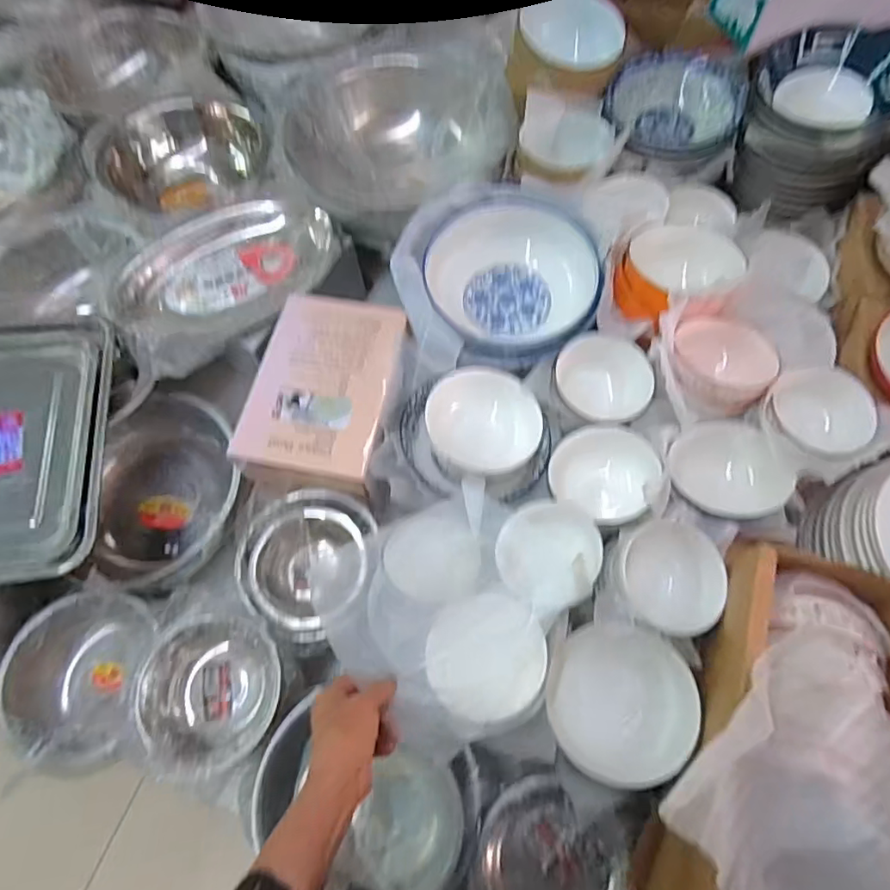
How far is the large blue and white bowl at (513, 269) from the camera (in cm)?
79.0
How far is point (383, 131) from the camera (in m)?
0.868
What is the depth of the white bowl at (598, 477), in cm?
65.8
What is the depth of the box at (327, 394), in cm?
71.1
